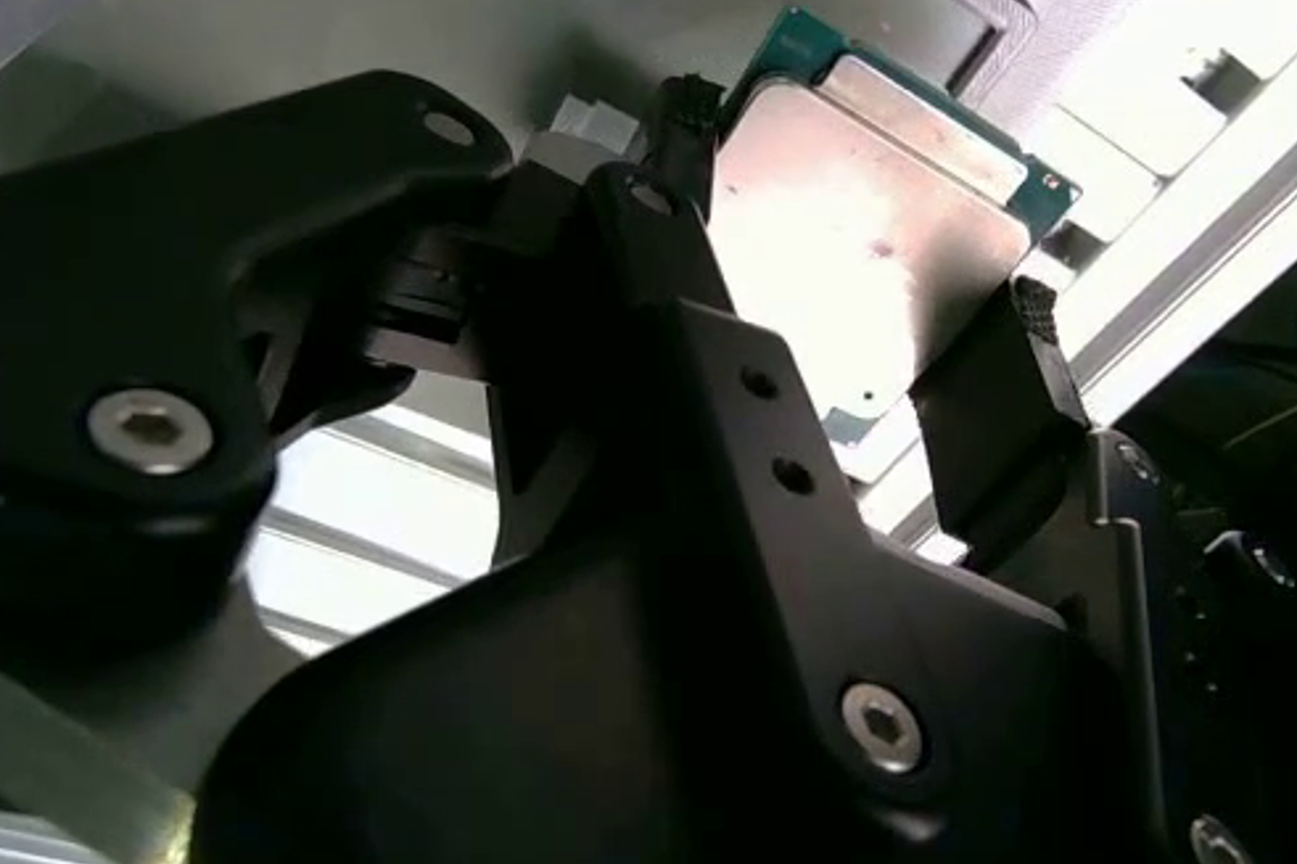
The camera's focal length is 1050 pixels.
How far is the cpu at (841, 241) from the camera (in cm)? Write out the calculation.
Physical span ≈ 4.5 cm
Opposite edges: (717, 151), (961, 329)
Apparent span = √((961 - 717)² + (329 - 151)²) = 302 px
Distance = focal length × physical span / apparent span = 1050 × 4.5 / 302 = 15.6 cm
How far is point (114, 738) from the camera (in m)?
0.06
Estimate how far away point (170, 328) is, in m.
0.07
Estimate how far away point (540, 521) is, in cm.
10.7
